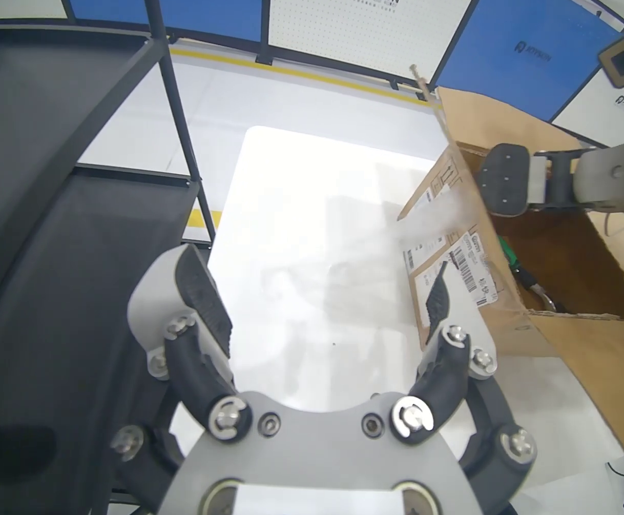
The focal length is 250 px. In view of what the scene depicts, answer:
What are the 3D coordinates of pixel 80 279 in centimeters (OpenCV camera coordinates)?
(-49.9, 4.8, 52.0)

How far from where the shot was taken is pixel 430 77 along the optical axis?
2045mm

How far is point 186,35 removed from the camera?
186.9cm

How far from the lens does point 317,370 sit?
0.960 ft

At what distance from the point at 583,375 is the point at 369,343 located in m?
0.207

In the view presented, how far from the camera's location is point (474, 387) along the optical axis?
0.075 m

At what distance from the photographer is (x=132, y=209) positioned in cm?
62.7

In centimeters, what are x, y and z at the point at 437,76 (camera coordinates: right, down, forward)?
(111.1, -161.0, 202.5)

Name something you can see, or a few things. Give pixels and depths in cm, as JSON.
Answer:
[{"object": "white pegboard panel", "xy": [316, 19], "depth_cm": 174.3}, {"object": "white sticker", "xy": [316, 507], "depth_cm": 4.6}, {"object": "cardboard box", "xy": [577, 351], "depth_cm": 16.4}, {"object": "blue panel", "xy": [501, 43], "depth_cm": 173.2}]

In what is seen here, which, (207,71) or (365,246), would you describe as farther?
(207,71)

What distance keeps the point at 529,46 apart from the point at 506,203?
9.238 feet

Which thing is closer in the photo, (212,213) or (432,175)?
(432,175)

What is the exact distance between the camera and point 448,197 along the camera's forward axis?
290mm

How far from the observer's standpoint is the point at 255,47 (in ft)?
6.333

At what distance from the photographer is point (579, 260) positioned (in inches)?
14.52

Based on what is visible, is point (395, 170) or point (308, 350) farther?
point (395, 170)

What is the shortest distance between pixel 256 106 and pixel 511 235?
173.4 centimetres

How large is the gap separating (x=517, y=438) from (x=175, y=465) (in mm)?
94
